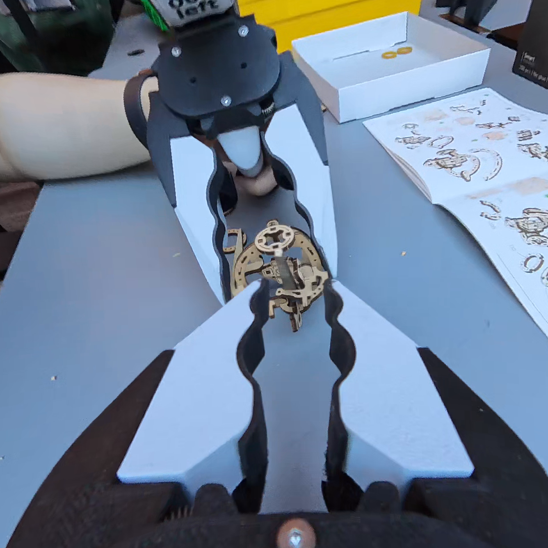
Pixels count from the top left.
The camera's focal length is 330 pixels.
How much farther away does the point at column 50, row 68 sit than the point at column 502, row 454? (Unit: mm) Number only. 679
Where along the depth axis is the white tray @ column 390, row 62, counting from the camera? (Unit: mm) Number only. 459
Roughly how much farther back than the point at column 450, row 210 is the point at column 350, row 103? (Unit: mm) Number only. 123
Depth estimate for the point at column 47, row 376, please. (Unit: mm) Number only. 216
